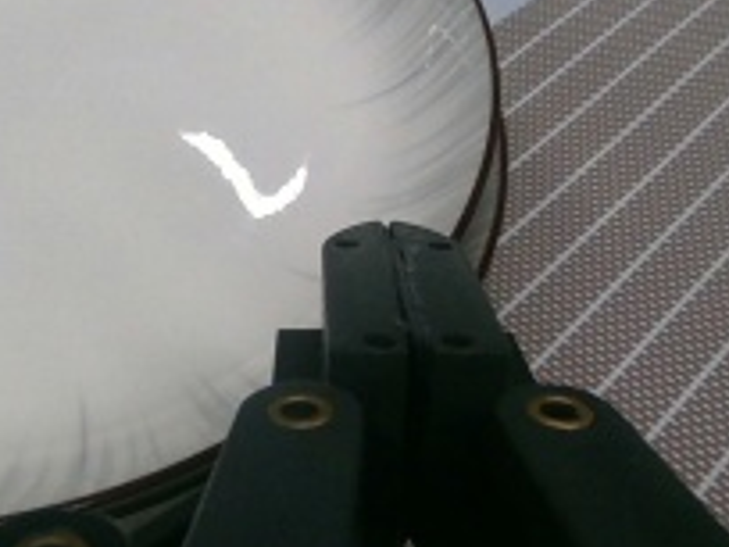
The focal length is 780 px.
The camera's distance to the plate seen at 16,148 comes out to 0.17 meters.
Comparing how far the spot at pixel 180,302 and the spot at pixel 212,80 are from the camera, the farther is the spot at pixel 212,80.
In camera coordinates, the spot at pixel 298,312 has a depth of 0.16 meters.
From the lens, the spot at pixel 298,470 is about 0.06 meters away.
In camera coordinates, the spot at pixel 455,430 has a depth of 0.08 meters.
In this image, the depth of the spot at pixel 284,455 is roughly 0.07 meters.
